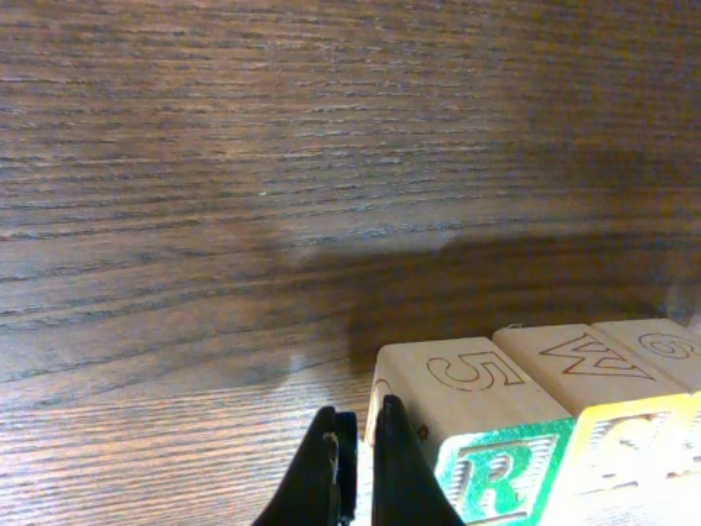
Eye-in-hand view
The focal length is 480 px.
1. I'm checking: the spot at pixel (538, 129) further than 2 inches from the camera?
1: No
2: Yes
2
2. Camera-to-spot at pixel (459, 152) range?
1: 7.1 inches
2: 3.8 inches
2
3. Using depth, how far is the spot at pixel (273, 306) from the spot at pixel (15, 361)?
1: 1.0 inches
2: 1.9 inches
2
